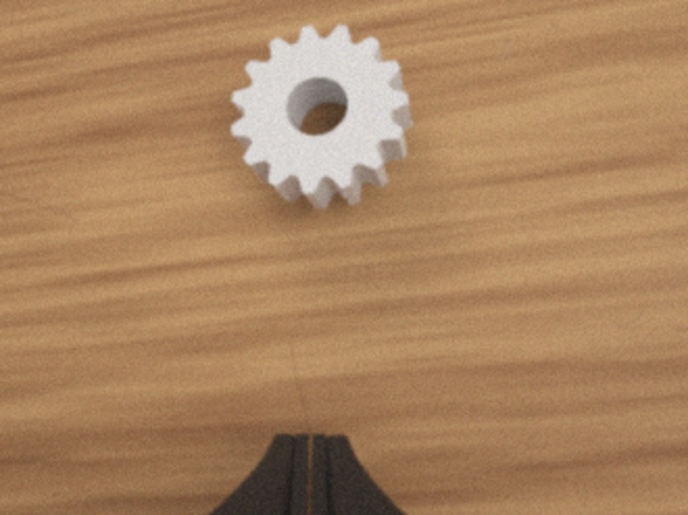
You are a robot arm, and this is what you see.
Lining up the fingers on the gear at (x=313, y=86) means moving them 0.1 cm right and 6.8 cm up.
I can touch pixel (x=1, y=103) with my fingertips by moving 7.4 cm left, 6.4 cm up and 5.2 cm forward.
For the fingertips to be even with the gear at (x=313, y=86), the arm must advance 2.8 cm.
